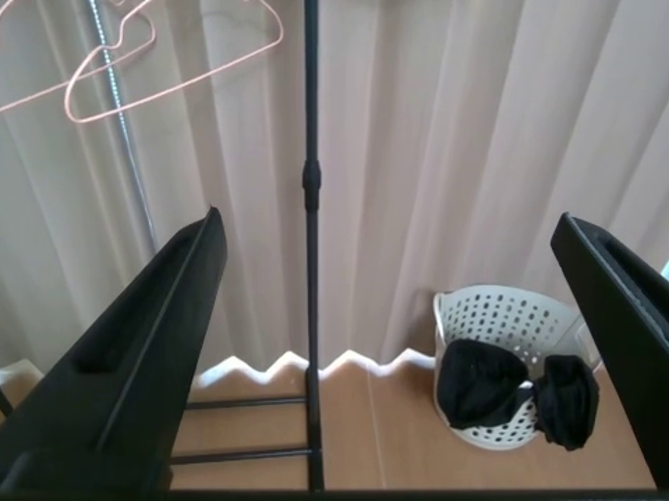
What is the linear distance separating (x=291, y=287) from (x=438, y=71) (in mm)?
697

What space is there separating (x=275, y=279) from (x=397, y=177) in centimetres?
45.1

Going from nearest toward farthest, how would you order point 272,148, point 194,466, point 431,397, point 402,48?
point 402,48
point 272,148
point 194,466
point 431,397

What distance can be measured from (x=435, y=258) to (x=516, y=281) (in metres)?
0.27

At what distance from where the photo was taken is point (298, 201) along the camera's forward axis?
3.570 ft

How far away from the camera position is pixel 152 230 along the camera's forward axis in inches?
41.47

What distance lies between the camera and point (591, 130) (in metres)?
0.98

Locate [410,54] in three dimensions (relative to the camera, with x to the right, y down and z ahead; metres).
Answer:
(0.149, -0.383, 0.874)

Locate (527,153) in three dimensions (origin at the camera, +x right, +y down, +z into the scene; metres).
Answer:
(0.443, -0.223, 1.014)

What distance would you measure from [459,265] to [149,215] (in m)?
0.79

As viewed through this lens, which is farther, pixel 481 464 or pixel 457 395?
pixel 481 464

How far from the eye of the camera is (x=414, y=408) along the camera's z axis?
4.489 feet

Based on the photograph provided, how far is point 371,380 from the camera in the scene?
1449mm

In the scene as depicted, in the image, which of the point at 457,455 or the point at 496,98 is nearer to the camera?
the point at 496,98

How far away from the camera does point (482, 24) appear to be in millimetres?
835

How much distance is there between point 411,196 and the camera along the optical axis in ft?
3.48

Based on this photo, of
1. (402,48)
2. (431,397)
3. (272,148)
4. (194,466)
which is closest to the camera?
(402,48)

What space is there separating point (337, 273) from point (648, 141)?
0.82m

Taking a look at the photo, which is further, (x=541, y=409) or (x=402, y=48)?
(x=541, y=409)

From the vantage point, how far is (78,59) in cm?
83.3

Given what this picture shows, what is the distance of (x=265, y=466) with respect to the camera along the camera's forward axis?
1.21 metres

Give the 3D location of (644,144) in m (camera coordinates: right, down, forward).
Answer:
(0.717, -0.247, 1.002)

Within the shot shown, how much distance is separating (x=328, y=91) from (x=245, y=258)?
18.43 inches
